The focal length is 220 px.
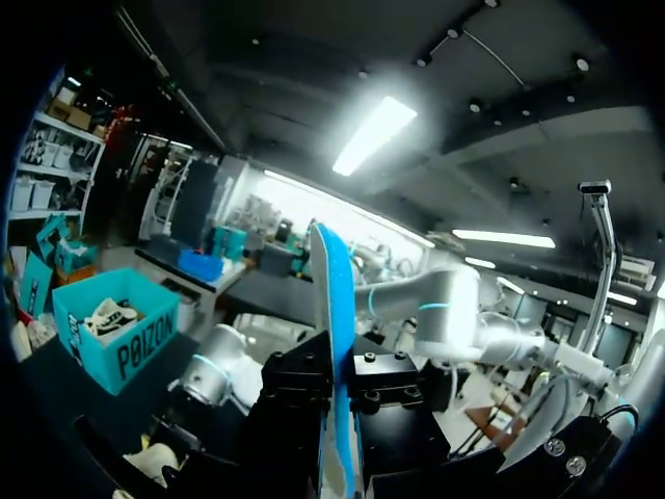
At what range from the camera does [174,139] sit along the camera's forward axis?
365.1 centimetres

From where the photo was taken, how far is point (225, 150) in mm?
4607

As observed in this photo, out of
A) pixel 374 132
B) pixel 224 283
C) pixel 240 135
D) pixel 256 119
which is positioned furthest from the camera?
pixel 240 135

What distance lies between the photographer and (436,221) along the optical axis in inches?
209.99

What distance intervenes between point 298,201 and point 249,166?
163.5cm

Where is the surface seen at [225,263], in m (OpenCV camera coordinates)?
(-1.060, 0.078, 1.883)

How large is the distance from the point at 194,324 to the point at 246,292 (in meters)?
0.60

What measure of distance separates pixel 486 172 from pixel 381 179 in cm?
206.4

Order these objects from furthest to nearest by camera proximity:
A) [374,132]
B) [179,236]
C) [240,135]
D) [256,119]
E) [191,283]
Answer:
[240,135], [256,119], [374,132], [179,236], [191,283]

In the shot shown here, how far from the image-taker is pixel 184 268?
134.3 cm

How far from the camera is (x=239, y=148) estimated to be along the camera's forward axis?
4624 millimetres

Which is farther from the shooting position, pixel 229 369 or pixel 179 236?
pixel 179 236

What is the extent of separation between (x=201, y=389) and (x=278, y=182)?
212.06 inches

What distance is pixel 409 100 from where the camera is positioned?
6.585 feet

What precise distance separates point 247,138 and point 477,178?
5.18 metres

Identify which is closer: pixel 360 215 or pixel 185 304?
pixel 185 304

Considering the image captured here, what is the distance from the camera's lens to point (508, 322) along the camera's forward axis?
0.39 meters

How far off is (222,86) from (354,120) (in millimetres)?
2594

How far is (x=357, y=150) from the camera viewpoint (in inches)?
102.94

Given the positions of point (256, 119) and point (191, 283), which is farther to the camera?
point (256, 119)

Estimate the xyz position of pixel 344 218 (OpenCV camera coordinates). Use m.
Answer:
(0.148, -0.893, 5.363)

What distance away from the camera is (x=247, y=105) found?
3330 millimetres

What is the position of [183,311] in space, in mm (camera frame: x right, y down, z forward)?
(-1310, 474, 1477)
